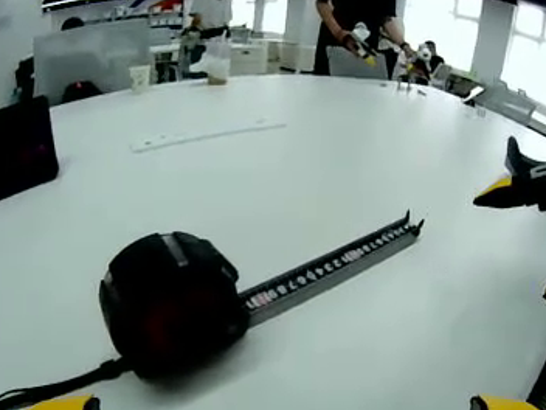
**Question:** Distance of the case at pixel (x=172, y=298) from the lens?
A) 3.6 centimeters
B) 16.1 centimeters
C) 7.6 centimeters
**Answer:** B) 16.1 centimeters

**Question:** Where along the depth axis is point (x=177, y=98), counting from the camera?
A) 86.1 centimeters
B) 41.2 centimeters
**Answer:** A) 86.1 centimeters

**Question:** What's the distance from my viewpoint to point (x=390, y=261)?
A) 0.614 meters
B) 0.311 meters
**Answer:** B) 0.311 meters

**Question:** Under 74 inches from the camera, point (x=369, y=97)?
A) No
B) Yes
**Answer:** B) Yes

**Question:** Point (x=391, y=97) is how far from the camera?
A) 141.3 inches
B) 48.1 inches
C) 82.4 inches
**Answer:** B) 48.1 inches

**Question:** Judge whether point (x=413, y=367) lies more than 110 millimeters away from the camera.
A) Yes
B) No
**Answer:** A) Yes

